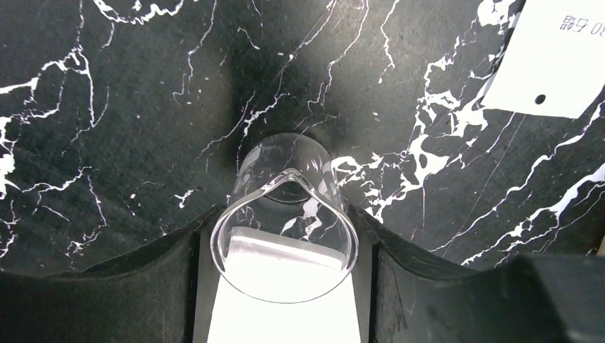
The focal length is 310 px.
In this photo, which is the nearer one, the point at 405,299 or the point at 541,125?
the point at 405,299

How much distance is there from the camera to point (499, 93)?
0.16 m

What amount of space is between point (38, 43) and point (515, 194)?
280mm

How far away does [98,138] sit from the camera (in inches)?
6.76

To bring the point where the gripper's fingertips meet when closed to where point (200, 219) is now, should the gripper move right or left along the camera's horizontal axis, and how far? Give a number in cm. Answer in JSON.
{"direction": "left", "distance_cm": 3.2}

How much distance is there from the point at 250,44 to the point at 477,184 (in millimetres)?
158

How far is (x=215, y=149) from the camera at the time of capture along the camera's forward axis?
17.7 centimetres

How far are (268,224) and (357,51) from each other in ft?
0.38

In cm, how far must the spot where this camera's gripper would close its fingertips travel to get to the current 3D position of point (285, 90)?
6.3

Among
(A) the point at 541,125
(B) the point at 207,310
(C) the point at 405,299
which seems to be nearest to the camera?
(C) the point at 405,299

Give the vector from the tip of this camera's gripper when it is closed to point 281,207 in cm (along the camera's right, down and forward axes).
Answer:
(-0.6, 0.3, 4.7)

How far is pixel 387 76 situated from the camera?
0.16 m

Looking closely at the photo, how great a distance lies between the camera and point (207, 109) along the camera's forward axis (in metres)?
0.17

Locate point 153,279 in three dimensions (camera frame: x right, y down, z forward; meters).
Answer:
(-0.034, 0.023, 0.069)

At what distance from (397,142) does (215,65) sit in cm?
10.7

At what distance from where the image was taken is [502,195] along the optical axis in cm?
19.7

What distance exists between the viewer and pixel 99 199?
190mm

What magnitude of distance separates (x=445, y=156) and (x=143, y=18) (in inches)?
6.93

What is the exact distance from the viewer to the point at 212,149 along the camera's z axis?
0.581 feet

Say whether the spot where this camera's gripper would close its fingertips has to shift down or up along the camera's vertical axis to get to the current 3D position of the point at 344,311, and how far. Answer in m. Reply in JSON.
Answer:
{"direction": "down", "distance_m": 0.083}

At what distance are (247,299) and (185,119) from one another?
0.423 feet

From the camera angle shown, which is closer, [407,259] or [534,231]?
[407,259]

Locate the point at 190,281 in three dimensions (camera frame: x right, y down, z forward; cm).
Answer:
(-3.4, 3.2, 9.2)

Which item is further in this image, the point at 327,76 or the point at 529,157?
the point at 529,157

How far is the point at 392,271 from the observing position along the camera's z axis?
72mm

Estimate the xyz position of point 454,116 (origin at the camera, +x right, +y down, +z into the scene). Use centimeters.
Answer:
(8.4, -3.2, 17.1)

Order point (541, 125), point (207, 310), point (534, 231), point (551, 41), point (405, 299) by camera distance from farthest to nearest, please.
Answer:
point (534, 231)
point (541, 125)
point (551, 41)
point (207, 310)
point (405, 299)
